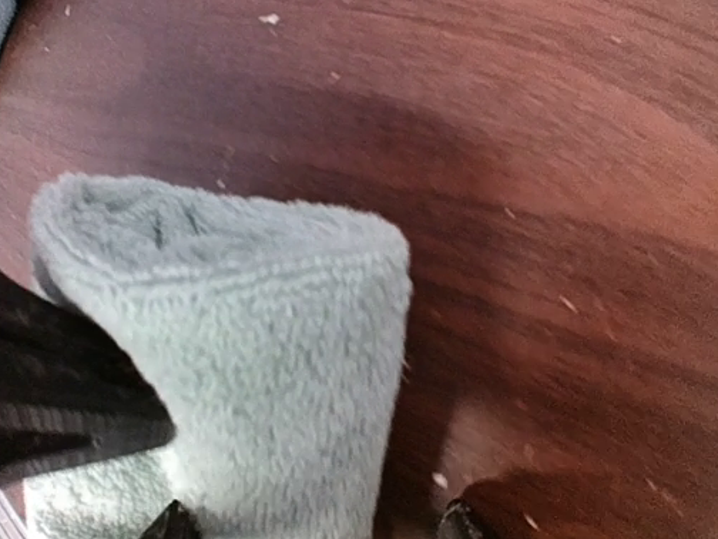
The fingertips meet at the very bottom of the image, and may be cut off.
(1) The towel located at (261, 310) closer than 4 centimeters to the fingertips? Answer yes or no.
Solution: No.
